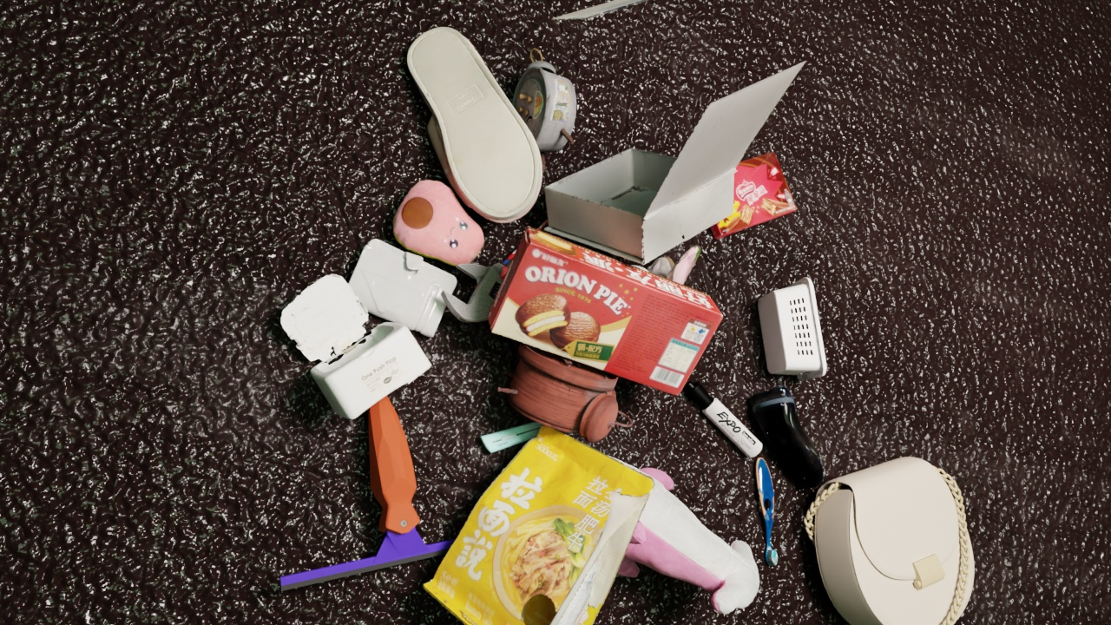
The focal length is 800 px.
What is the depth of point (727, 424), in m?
1.00
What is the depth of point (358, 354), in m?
0.80
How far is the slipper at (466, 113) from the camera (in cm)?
96.1
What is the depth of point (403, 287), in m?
0.90
